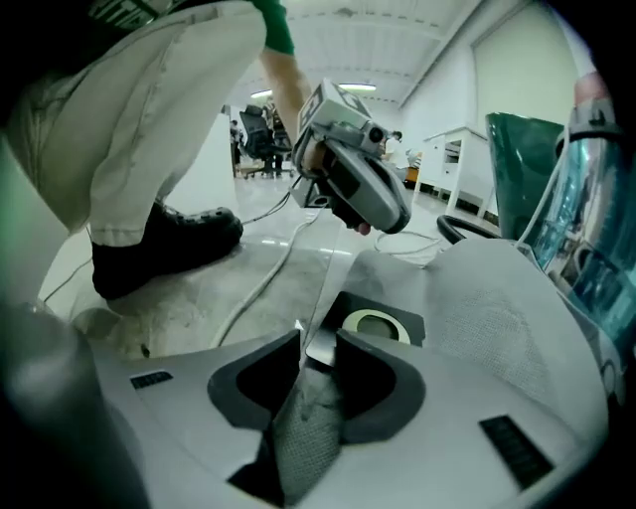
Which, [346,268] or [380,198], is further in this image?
[346,268]

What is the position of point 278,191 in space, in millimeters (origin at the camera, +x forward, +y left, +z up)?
(850, 238, 410)

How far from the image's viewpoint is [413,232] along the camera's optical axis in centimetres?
37.3

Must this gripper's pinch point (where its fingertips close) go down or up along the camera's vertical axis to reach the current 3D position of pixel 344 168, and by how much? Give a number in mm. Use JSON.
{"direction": "up", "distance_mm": 135}

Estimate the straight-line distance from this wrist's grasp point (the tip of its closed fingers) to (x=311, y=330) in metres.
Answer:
0.043

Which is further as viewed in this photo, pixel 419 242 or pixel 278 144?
pixel 278 144

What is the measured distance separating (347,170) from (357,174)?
0.011 metres

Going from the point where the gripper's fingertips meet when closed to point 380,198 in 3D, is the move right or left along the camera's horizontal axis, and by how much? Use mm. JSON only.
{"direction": "right", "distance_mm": 56}

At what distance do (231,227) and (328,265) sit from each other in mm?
179

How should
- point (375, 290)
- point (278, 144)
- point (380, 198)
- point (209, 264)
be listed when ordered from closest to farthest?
point (380, 198)
point (375, 290)
point (209, 264)
point (278, 144)

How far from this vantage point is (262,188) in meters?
0.961

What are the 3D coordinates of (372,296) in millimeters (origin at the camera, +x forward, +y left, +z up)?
(179, -67, -47)

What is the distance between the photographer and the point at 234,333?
5.23 inches

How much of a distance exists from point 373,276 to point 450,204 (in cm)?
150.8

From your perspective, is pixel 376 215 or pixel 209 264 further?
pixel 209 264

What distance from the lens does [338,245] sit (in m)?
0.298

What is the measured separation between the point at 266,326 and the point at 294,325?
0.095 ft

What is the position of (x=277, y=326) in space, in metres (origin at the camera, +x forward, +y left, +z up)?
(0.146, 0.042, -0.070)

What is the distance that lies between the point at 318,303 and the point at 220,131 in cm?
128.5

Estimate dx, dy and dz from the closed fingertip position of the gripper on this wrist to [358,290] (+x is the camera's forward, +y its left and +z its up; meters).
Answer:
(0.081, -0.058, 0.012)

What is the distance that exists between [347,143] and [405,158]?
2280 millimetres

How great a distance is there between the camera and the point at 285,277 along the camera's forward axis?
0.210m

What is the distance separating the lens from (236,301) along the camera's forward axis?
167mm

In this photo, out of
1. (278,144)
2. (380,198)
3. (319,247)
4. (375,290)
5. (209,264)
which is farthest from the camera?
(278,144)

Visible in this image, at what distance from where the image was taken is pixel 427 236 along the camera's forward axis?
14.31 inches

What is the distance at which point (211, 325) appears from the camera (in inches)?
5.32

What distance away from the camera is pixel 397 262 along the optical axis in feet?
0.775
